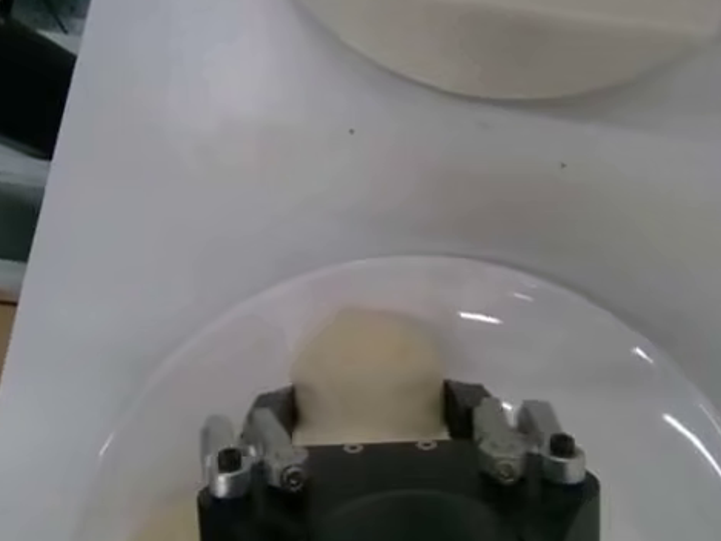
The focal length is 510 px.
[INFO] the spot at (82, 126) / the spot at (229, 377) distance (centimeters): 15.6
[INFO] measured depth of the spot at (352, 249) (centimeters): 25.8
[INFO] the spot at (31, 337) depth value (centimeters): 24.7
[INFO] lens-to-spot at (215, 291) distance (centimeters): 25.3
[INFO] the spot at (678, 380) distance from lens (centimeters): 23.5
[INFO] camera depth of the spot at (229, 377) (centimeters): 23.4
